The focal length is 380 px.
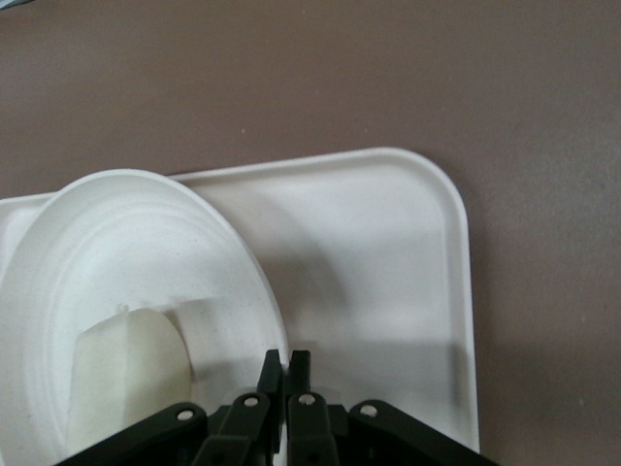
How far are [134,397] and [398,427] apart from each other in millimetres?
114

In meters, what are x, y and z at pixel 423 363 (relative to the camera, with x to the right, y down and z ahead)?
(0.045, 0.053, 0.153)

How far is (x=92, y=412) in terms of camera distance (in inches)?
6.11

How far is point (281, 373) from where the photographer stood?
0.14 m

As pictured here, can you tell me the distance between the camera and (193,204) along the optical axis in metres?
0.17

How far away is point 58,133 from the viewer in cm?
23.5

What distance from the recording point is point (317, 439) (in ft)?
0.30

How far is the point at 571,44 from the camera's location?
141mm

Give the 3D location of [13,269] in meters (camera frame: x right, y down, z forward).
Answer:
(-0.160, 0.019, 0.199)

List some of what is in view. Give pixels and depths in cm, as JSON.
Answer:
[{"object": "plate", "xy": [146, 244], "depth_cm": 19.0}, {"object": "tray", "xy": [389, 251], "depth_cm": 15.8}, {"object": "bun", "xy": [126, 373], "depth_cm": 16.1}]

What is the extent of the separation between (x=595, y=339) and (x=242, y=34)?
0.21 meters

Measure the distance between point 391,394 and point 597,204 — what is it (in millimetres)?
109

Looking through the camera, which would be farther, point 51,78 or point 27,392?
point 51,78

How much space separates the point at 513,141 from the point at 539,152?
0.01 m

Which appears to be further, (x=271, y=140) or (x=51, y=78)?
(x=51, y=78)

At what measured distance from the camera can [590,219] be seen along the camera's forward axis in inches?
5.45

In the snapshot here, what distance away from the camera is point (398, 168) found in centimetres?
15.9
